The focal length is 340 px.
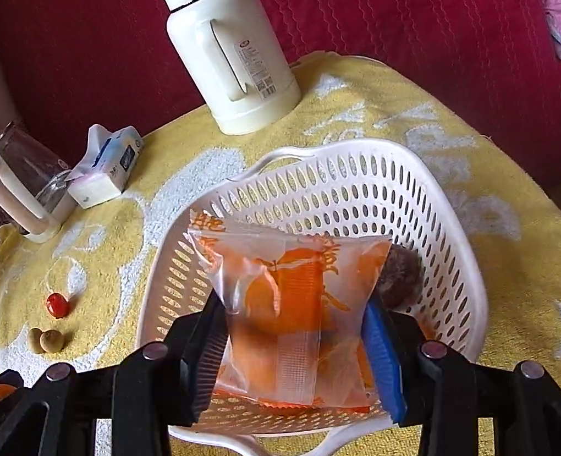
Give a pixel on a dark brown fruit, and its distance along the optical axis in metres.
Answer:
(400, 276), 0.179 metres

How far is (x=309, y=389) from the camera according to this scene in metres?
0.105

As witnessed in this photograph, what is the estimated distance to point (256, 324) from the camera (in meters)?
0.106

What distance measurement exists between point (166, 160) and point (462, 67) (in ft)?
2.698

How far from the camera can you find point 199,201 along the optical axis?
22.6cm

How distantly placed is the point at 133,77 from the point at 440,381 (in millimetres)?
1043

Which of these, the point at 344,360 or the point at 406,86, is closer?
the point at 344,360

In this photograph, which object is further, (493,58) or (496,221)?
(493,58)

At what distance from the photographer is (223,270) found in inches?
4.36

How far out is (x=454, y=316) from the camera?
0.437 feet

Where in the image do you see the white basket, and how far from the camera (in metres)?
[455,227], 0.133 metres

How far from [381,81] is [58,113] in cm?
105.7

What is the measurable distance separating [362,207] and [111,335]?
0.247 m

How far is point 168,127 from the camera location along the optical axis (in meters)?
0.530

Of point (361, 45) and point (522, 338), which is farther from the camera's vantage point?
point (361, 45)

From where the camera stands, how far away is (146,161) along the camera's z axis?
49.3 centimetres

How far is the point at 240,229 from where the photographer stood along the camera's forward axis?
0.122m

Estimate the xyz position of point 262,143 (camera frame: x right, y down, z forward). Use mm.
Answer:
(-21, -95, 376)

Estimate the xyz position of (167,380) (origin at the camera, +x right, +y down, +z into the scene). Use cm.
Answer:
(-2.8, 3.9, 7.6)
